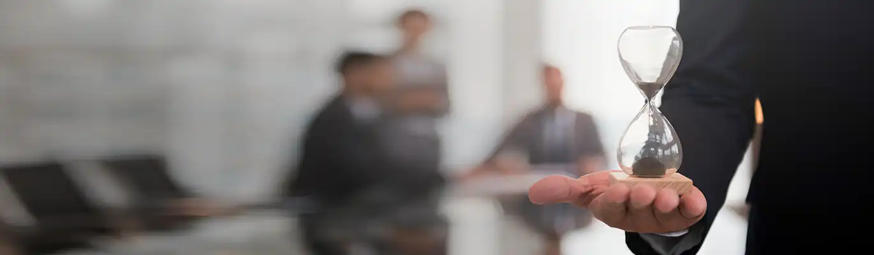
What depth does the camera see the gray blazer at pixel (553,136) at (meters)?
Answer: 4.723m.
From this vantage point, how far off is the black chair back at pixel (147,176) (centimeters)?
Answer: 468.5cm.
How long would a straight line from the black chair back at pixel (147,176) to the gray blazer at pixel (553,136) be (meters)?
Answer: 1.854m.
